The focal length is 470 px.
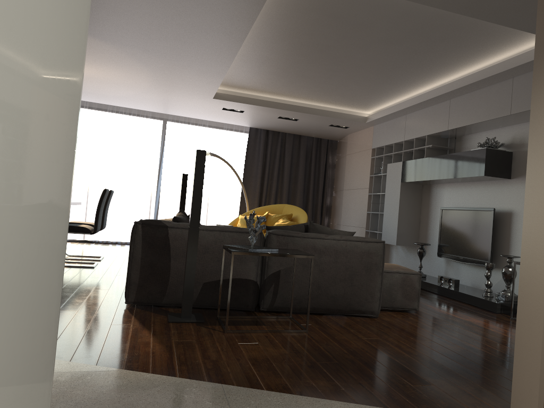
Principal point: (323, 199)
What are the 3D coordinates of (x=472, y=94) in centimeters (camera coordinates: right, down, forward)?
(180, -127, 566)

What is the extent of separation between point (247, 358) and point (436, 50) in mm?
3724

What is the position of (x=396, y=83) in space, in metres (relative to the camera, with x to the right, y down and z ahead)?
(0.97, -1.54, 6.21)

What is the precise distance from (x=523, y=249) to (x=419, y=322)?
2.18 metres

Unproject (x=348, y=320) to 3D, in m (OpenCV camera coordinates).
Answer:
(0.21, 1.01, 3.92)

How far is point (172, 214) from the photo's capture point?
923 centimetres

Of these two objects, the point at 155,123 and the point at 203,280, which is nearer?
the point at 203,280

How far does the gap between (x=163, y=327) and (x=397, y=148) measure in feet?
16.8

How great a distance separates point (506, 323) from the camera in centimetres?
432

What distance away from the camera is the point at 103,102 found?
26.8 ft

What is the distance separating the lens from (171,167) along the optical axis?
925 centimetres

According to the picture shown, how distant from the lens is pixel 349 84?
21.1 ft

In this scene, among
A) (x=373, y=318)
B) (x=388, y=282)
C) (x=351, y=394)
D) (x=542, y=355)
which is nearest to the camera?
(x=542, y=355)

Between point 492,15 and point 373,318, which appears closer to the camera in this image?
point 492,15

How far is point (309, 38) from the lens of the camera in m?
4.88

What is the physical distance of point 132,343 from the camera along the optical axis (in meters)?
2.79

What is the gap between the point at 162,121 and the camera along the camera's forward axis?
9121 mm

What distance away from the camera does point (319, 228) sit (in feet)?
14.1

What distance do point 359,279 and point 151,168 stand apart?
6.34m

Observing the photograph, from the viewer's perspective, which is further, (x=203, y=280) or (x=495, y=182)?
(x=495, y=182)

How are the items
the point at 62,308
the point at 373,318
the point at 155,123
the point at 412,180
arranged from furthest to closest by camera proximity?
the point at 155,123 > the point at 412,180 > the point at 373,318 > the point at 62,308

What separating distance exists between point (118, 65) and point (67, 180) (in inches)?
212

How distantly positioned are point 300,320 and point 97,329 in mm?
1490
